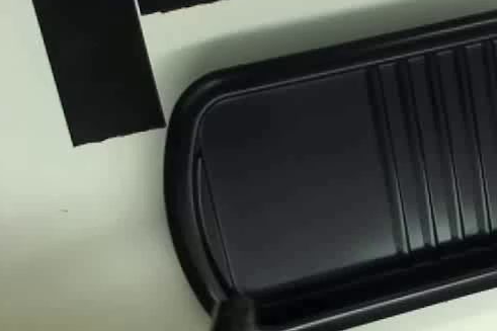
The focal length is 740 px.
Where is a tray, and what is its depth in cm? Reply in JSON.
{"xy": [390, 164], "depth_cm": 42.7}
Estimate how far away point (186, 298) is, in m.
0.423
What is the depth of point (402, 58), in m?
0.413
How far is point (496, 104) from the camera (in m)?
0.433
